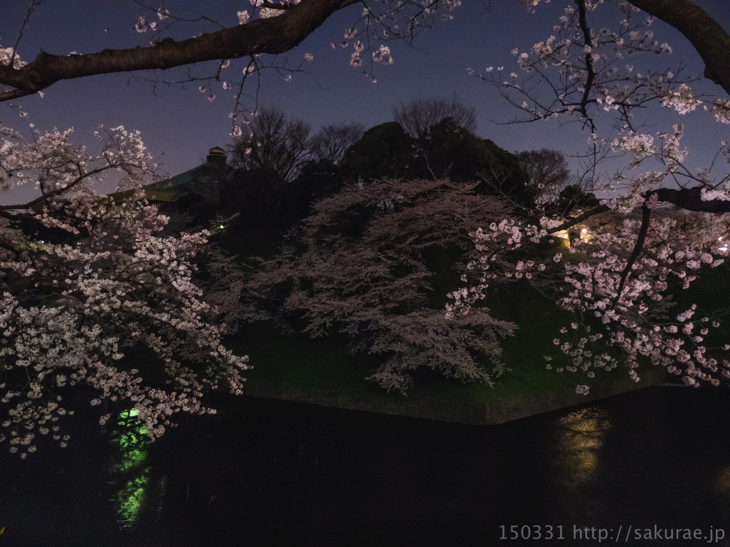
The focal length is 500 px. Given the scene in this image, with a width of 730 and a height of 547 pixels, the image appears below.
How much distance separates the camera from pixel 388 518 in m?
8.58

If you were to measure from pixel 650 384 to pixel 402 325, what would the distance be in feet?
38.2

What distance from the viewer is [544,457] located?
459 inches

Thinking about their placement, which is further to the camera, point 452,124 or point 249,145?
point 249,145

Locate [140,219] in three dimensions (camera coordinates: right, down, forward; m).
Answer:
(-12.02, -2.92, 27.06)

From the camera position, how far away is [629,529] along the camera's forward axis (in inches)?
314

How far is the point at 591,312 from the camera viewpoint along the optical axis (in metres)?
20.3

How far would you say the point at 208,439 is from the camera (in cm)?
1296

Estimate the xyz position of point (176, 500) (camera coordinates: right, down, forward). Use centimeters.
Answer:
(-342, 411, 915)

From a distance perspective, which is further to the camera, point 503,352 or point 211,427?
point 503,352

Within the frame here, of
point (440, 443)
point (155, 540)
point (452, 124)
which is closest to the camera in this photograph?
point (155, 540)

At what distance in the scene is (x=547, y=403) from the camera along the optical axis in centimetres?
1609

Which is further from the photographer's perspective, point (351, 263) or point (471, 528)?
point (351, 263)

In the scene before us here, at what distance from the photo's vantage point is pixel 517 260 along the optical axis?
19.7m

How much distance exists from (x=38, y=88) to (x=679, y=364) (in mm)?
25759

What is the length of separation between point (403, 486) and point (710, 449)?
795cm

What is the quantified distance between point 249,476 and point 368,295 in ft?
27.0

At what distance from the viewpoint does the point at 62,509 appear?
28.4ft

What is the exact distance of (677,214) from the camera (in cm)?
2470

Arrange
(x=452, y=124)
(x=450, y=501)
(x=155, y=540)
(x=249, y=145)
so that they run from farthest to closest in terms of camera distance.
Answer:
1. (x=249, y=145)
2. (x=452, y=124)
3. (x=450, y=501)
4. (x=155, y=540)

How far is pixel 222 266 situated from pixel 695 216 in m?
18.1

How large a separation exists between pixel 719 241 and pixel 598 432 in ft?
23.0

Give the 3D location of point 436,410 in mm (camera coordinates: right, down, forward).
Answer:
(2146, 4120, 15172)
